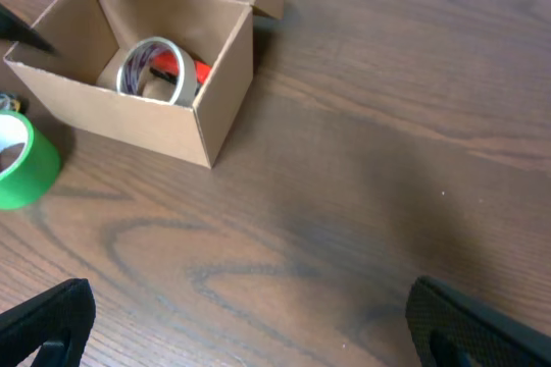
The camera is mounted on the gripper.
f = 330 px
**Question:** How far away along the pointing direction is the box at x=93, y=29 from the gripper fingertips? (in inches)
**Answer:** 13.6 inches

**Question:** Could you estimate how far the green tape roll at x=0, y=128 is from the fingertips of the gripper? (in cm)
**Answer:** 36.9 centimeters

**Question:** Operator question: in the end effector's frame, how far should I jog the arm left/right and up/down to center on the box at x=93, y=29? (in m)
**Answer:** 0.181 meters to the left, 0.075 meters up

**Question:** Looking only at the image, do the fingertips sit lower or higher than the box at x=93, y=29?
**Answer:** lower

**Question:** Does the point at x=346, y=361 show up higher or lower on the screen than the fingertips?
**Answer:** lower

